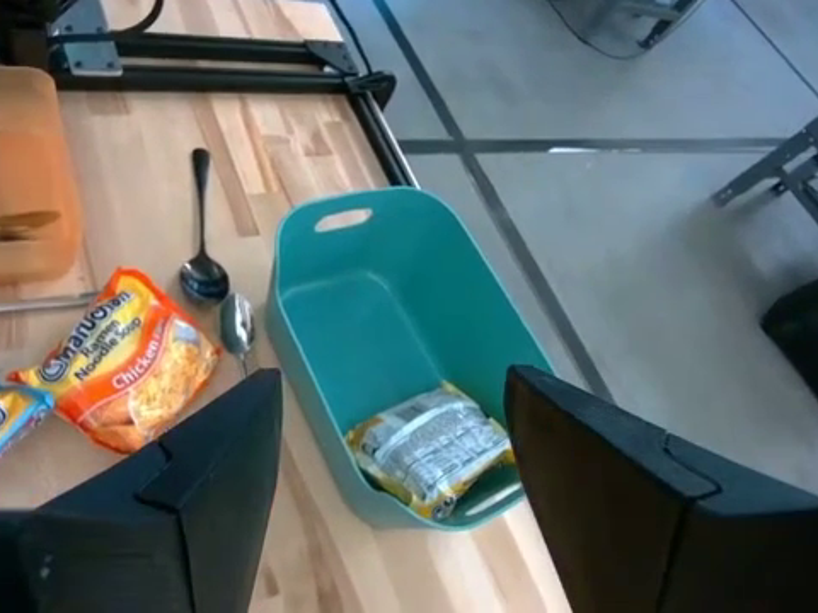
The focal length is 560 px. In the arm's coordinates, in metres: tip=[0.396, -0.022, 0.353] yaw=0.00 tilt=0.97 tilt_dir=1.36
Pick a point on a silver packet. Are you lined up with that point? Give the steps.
Silver packet: pixel (428, 446)
Spot straight below the gripper: (215, 588)
Offset right in the picture ≈ 0.146 m
Offset up in the picture ≈ 0.100 m
Picture right, in the arm's axes = (cos(yaw), sin(yaw)) = (cos(0.00), sin(0.00)) = (1.000, 0.000)
Picture up, in the arm's axes = (-sin(yaw), cos(yaw)) = (0.000, 1.000)
Move = offset right × picture right + offset up × picture up = 0.146 × (1.000, 0.000) + 0.100 × (0.000, 1.000) = (0.146, 0.100) m
New position = tip + move = (0.396, -0.022) + (0.146, 0.100) = (0.542, 0.078) m
Length of the move = √(0.146² + 0.100²) = 0.177 m
Lined up (within 0.02 m)? 0.177 ≥ 0.02, so no
